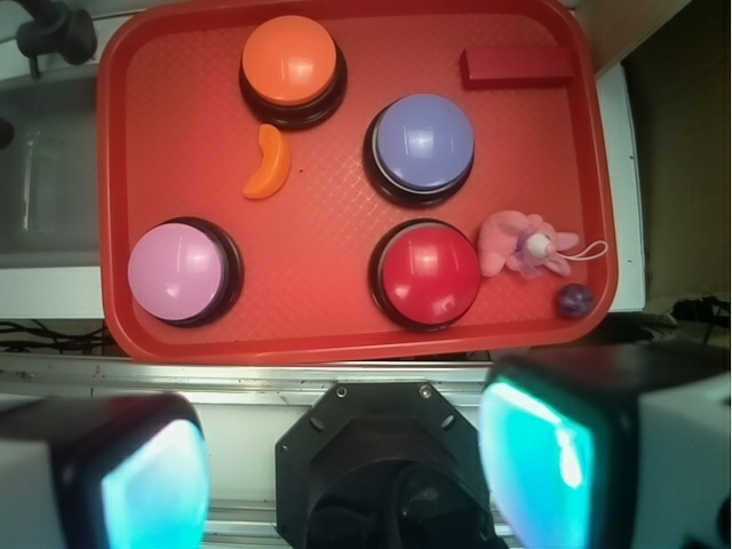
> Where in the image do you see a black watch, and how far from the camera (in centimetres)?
can't see any black watch
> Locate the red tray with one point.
(333, 310)
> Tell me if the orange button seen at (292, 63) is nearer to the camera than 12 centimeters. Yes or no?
no
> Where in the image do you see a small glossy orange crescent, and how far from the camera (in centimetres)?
(269, 164), 29 centimeters
